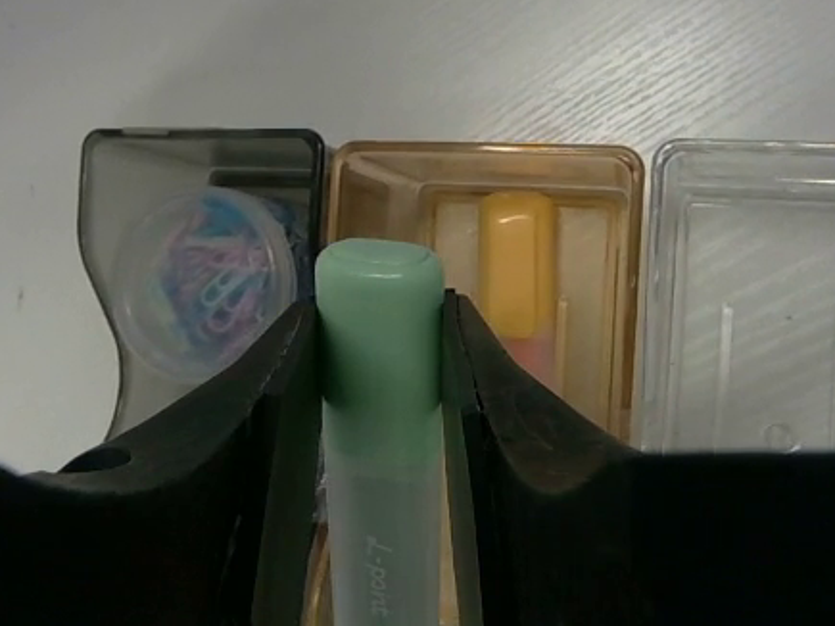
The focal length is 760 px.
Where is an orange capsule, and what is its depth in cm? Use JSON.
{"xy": [515, 256], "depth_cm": 22.8}
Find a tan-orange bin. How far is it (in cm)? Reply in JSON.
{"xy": [615, 177], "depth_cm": 18.9}
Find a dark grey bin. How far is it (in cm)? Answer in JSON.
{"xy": [116, 177], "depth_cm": 22.2}
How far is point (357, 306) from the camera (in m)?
0.132
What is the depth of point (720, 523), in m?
0.032
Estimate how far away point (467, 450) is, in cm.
8.2
